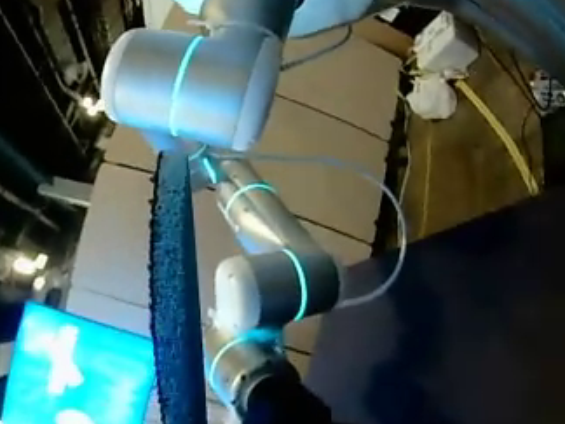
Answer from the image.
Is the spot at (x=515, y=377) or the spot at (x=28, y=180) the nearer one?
spot at (x=515, y=377)

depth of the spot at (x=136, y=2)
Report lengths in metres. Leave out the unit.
6.37

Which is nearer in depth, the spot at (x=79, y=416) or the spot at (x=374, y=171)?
spot at (x=79, y=416)

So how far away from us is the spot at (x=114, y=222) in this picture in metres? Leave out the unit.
2.04

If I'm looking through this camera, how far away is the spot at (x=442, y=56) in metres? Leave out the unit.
2.00

